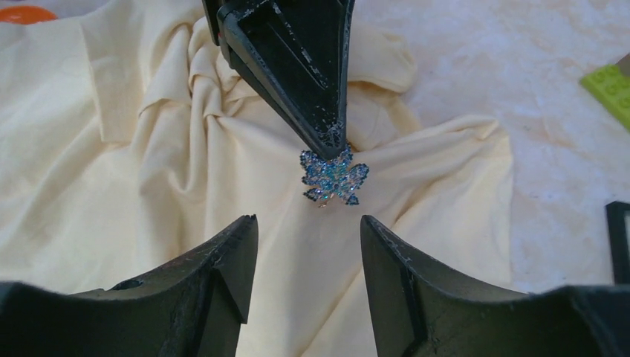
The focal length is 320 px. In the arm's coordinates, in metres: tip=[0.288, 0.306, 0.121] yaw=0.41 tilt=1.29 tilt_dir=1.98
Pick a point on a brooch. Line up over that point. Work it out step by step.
Brooch: at (334, 176)
Where the gripper would land: (307, 263)
Gap right in the image ≈ 0.014 m
Gap up in the image ≈ 0.031 m
Image right, in the arm's axes = (cos(yaw), sin(yaw)) = (cos(0.41), sin(0.41)) = (0.917, 0.399)
Image up, in the arm's axes = (-sin(yaw), cos(yaw)) = (-0.399, 0.917)
Move = gap right × image right + gap up × image up = 0.014 × (0.917, 0.399) + 0.031 × (-0.399, 0.917) = (0.000, 0.034) m
Goal = tip + move = (0.288, 0.306) + (0.000, 0.034) = (0.288, 0.340) m
Distance to move = √(0.000² + 0.034²) = 0.034 m
Lined up before the move (within 0.02 m)? 0.034 ≥ 0.02, so no
